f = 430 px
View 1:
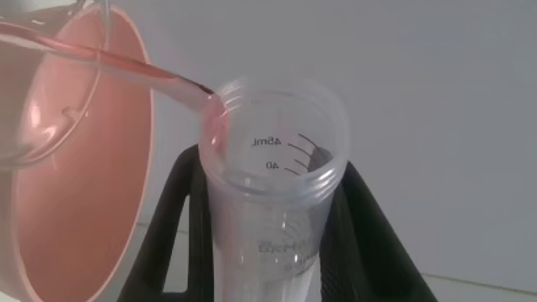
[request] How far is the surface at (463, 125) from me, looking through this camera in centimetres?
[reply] 33.2 centimeters
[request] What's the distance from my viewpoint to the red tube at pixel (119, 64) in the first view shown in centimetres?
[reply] 22.7 centimeters
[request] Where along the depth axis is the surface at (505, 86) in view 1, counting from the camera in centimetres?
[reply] 31.3 centimeters
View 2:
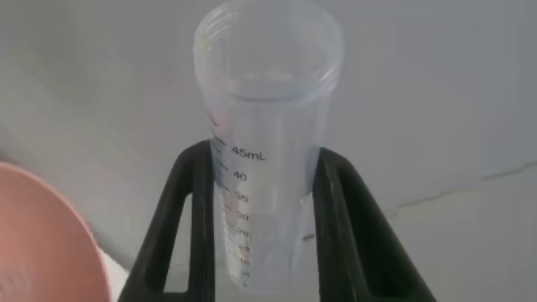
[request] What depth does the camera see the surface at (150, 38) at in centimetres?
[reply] 26.4 centimeters
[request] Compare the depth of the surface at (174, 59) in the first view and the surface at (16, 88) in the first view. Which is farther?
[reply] The surface at (174, 59) in the first view
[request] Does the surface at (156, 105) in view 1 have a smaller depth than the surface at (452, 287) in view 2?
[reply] Yes
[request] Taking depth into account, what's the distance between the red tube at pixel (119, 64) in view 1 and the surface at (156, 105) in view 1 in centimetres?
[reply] 11.8 centimeters
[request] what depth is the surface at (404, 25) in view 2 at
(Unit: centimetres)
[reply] 27.3 centimeters
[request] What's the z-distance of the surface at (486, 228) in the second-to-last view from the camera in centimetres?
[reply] 38.3 centimeters
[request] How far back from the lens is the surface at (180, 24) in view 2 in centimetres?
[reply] 26.1 centimeters
